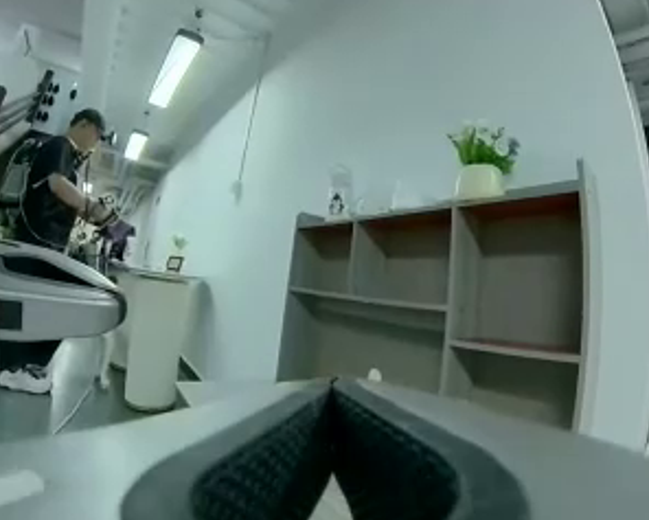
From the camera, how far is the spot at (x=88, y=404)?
147.3 cm or so.
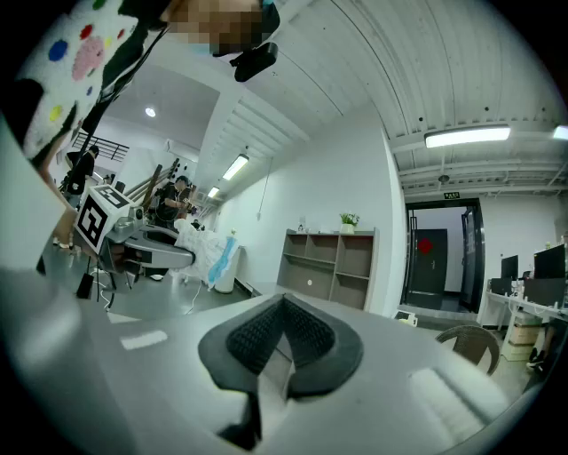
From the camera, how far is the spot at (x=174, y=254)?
15.4 cm or so.
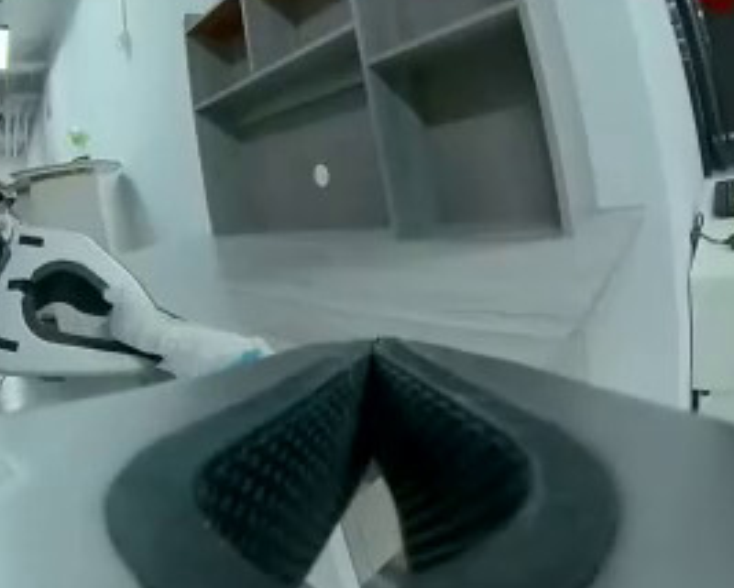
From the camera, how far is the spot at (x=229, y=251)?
80.1 cm or so.
